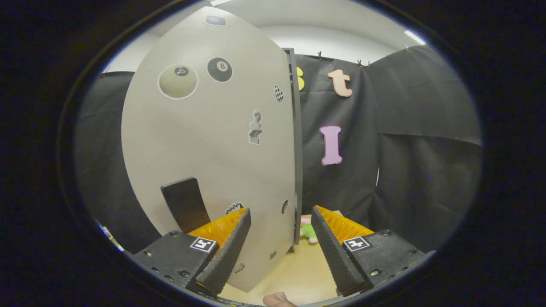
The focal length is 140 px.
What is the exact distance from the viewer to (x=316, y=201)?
1048 millimetres

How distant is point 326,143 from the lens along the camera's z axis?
964 mm

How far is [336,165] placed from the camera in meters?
0.997

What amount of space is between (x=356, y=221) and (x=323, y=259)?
857 millimetres

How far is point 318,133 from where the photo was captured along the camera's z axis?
954 millimetres

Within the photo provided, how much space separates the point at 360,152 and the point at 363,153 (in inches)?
1.33

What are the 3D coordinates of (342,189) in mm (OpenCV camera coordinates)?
(537, 290, 1034)

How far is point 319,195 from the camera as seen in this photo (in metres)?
1.038

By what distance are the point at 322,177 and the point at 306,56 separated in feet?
3.806

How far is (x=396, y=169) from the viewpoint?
0.761 metres

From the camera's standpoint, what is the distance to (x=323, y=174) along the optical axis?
1.008m

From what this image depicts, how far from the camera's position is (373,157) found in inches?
37.90

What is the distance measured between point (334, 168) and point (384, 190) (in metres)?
0.519

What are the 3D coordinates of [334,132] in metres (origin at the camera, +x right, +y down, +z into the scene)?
(0.420, -0.221, 0.949)

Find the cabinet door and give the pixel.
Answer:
(204, 141)
